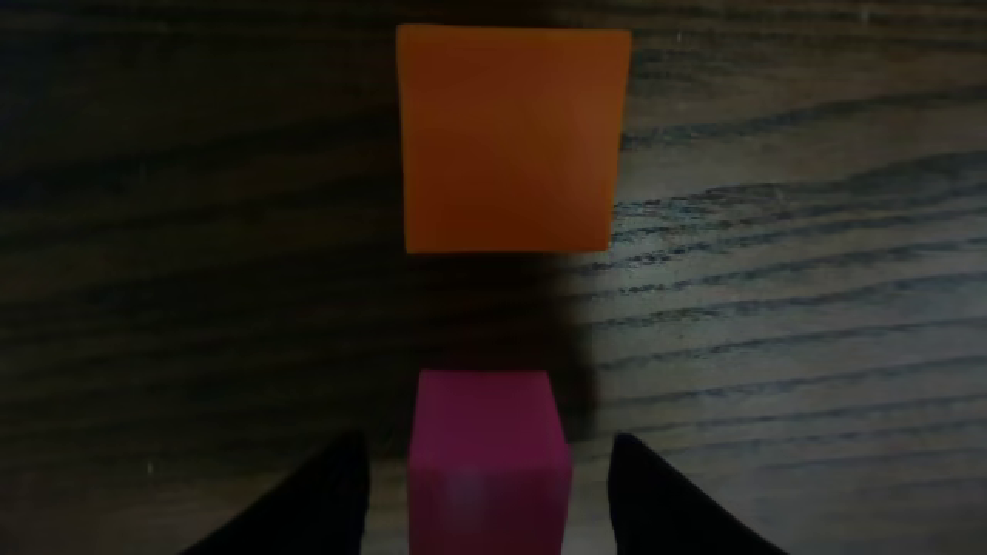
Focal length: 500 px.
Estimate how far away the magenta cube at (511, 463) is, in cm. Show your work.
Actual size ≈ 2.5 cm
Edge pixels: (409, 463), (571, 463)
Apparent size = 571 - 409 = 162 px
Depth = focal length * actual size / apparent size = 500 * 2.5 / 162 = 7.7 cm
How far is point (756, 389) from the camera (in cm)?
10.3
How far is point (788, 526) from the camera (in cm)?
11.7
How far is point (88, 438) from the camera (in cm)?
10.0
